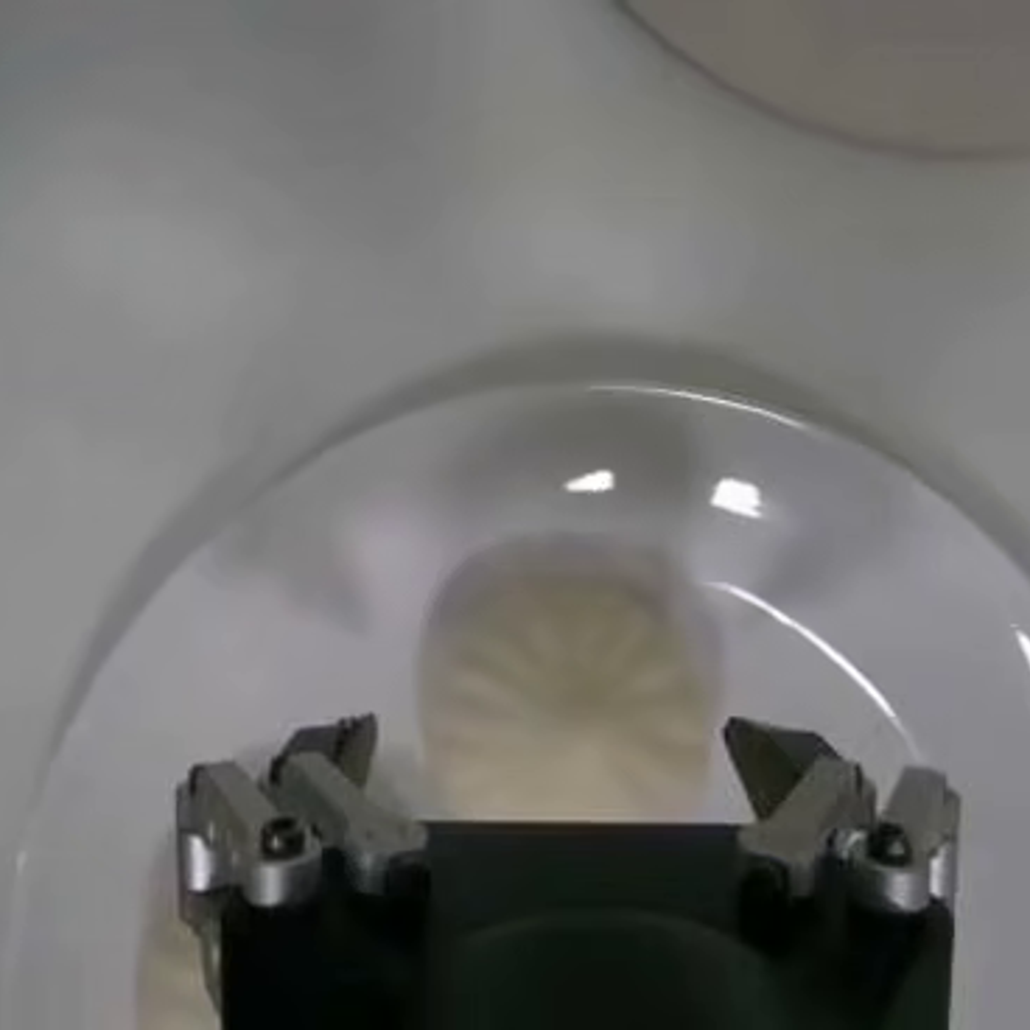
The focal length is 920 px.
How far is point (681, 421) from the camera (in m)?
0.27
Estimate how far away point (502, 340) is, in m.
0.29
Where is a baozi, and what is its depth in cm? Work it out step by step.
Position in the image: (563, 698)
Opposite edges: (418, 677), (717, 677)
Apparent size = 717 - 418 = 299 px
Real size ≈ 8.9 cm
Distance = focal length × real size / apparent size = 920 × 8.9 / 299 = 27.4 cm
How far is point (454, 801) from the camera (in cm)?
26.7
